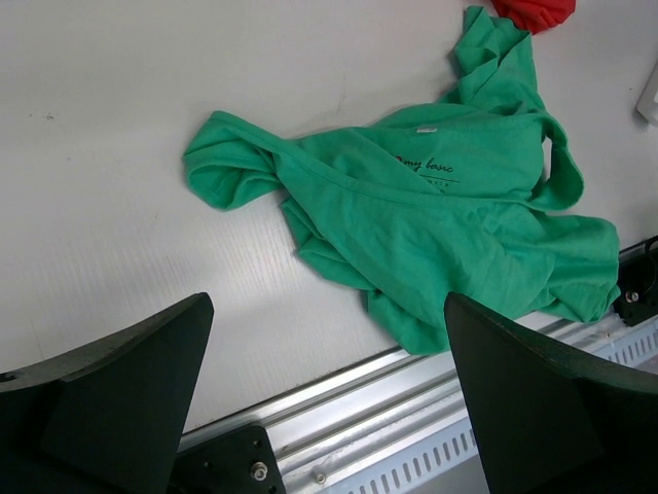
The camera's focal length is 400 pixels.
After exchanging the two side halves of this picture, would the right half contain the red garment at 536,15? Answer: no
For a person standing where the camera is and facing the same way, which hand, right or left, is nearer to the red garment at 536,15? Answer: right
